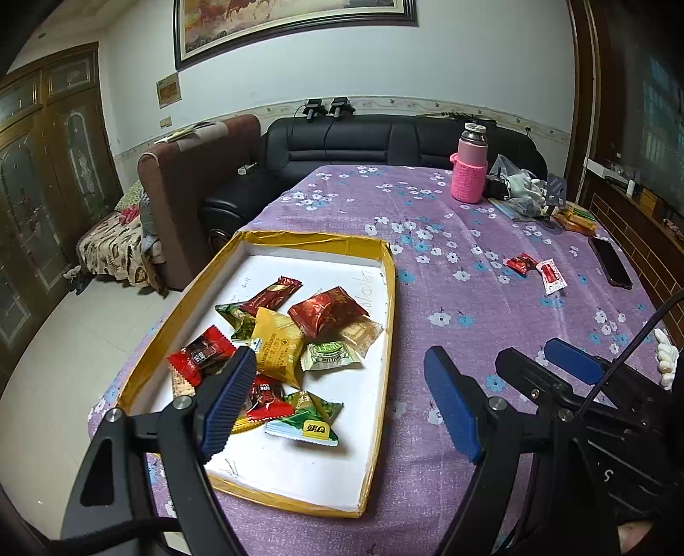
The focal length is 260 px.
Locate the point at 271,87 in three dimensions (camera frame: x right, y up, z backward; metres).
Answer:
(-0.478, 1.361, -1.429)

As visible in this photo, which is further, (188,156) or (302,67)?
(302,67)

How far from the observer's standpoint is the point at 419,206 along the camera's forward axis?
1.697 feet

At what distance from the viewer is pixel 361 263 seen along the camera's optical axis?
36.4cm

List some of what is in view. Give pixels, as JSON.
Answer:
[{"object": "tray", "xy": [386, 273]}]

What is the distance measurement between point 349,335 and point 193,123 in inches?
91.70

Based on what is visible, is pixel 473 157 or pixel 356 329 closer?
pixel 356 329

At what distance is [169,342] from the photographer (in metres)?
0.235

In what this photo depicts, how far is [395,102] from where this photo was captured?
137.5cm

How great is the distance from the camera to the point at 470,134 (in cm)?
44.2

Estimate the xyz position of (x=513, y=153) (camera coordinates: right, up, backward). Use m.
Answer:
(1.027, 0.762, -1.171)

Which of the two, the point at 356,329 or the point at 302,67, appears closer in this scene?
the point at 356,329

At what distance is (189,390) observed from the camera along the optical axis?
0.195 meters

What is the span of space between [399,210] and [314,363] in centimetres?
37.9

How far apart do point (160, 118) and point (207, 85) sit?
64.9cm

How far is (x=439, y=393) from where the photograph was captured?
0.297ft

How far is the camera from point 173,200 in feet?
3.508

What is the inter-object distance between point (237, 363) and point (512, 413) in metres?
0.102
